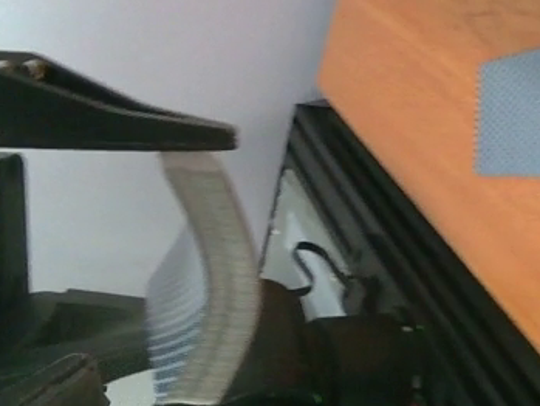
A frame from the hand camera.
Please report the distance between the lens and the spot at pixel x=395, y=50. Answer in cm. approximately 40.9 centimeters
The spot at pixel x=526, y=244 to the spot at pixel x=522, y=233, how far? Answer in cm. approximately 0.6 centimeters
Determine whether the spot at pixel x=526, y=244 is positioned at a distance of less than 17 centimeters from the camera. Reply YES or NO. NO
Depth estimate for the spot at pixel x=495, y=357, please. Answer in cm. approximately 31.8 centimeters
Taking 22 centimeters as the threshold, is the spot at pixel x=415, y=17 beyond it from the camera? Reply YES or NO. YES
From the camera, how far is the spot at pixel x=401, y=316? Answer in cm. approximately 37.6 centimeters
